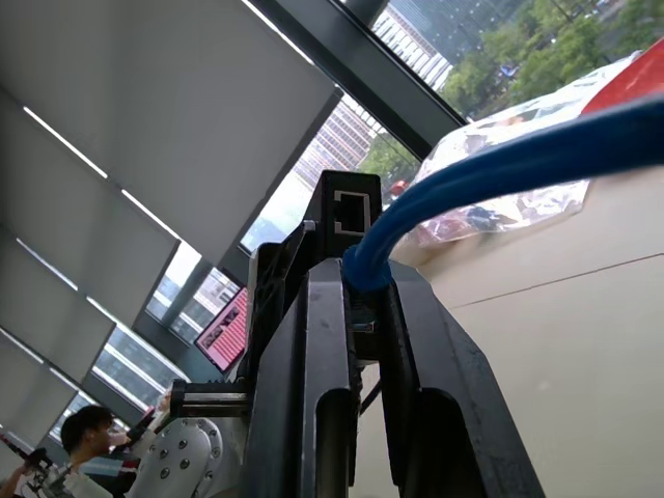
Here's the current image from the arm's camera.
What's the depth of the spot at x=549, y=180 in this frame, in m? Approx. 0.048 meters.
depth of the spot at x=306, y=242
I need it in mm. Approx. 146 millimeters.
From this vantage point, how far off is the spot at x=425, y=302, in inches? Approx. 2.9 inches.
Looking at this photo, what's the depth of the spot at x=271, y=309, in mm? Approx. 156 millimeters.
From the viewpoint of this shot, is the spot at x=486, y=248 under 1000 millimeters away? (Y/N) Y.
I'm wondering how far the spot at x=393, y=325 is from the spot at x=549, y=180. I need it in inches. Approx. 1.4 inches.
